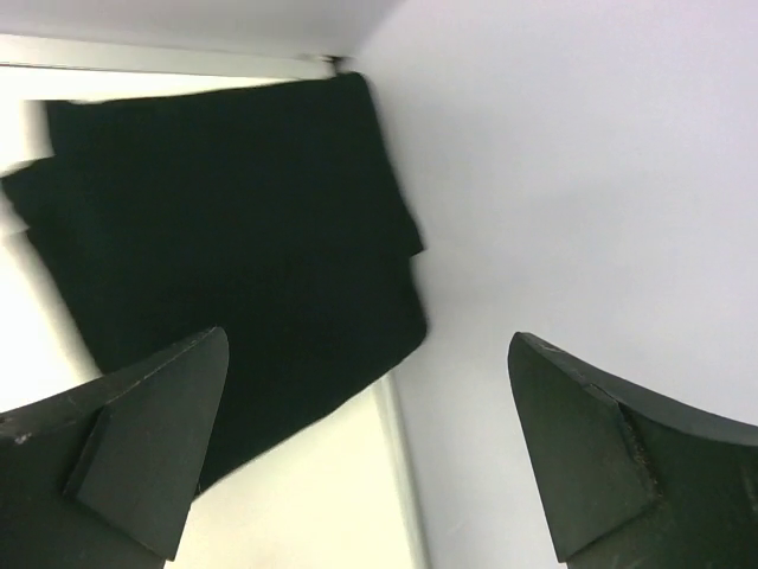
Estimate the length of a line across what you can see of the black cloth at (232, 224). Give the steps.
Physical span ~ 24.8 cm
Edge pixels: (164, 99), (332, 409)
Span in the image = sqrt((332 - 164)**2 + (409 - 99)**2) = 353 px
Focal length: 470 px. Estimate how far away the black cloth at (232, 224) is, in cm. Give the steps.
Distance = focal length * physical span / span in the image = 470 * 24.8 / 353 = 33.0 cm
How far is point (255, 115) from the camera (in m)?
0.340
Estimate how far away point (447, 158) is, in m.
0.351
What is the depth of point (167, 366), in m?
0.107
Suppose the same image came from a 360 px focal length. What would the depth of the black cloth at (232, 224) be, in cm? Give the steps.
Distance = focal length * physical span / span in the image = 360 * 24.8 / 353 = 25.3 cm
